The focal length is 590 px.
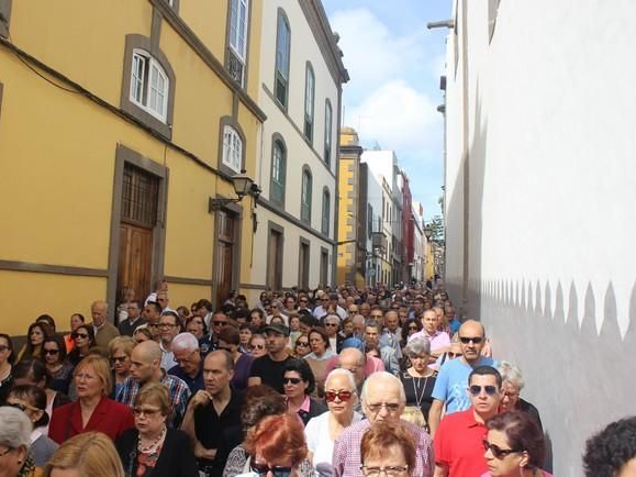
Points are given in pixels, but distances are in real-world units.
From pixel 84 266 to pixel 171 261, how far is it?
3.00 metres

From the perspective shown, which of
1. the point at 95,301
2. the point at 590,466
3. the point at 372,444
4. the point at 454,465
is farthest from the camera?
the point at 95,301

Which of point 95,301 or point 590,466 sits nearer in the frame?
point 590,466

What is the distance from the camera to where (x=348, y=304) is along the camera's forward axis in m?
13.6

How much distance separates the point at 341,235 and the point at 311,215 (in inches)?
723

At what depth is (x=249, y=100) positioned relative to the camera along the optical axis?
622 inches

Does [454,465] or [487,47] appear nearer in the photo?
[454,465]

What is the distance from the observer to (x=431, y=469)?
336cm

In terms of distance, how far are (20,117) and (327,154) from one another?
20.8 metres

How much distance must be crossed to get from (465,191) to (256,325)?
876cm

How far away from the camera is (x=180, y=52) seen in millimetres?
11720

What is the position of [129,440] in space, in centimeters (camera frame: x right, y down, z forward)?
(-114, 122, 357)

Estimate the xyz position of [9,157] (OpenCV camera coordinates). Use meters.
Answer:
(-3.67, -0.96, 6.97)

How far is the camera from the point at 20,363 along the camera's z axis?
4625 millimetres

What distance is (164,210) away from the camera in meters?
11.1

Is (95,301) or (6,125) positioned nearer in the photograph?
(6,125)

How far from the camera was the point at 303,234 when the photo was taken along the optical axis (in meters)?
22.4

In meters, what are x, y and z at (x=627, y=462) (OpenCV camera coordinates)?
(1.03, 0.74, 1.99)

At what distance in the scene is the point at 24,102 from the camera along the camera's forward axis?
7283mm

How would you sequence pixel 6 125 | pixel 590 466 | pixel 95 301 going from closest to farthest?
pixel 590 466 → pixel 6 125 → pixel 95 301

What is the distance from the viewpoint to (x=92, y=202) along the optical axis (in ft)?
28.9

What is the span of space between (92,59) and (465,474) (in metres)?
7.97

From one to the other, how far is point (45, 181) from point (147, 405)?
5.18m
